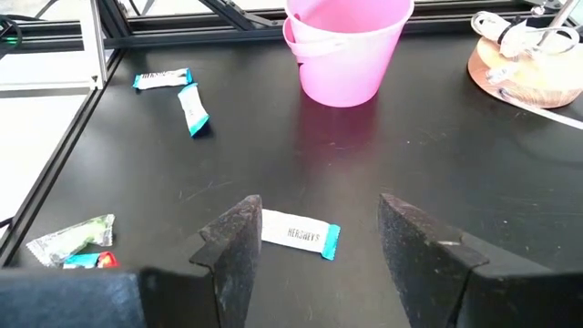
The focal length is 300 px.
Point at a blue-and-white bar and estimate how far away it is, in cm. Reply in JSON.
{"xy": [301, 238], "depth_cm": 28.5}
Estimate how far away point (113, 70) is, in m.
0.482
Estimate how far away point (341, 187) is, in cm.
32.6
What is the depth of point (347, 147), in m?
0.359
